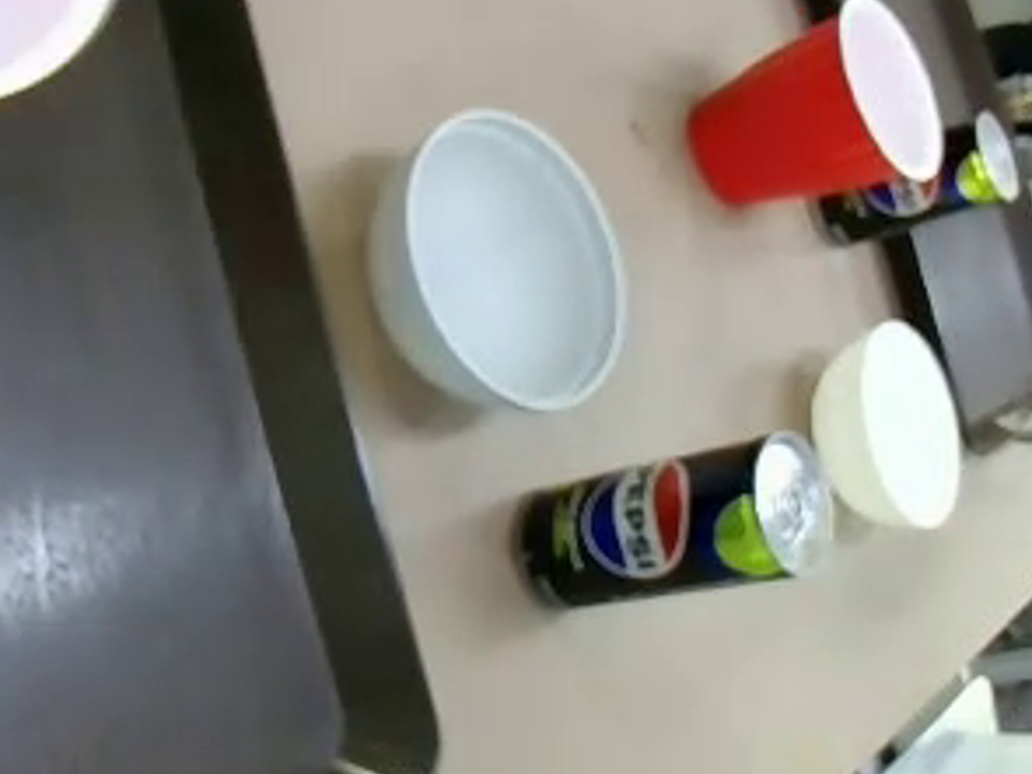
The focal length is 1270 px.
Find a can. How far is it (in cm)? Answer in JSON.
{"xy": [732, 513], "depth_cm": 43.0}
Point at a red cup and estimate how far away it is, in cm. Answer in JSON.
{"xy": [834, 117], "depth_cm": 58.5}
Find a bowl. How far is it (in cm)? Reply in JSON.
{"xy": [498, 278], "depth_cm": 50.5}
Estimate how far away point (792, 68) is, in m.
0.602
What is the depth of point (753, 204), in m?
0.676
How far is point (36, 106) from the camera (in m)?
0.385
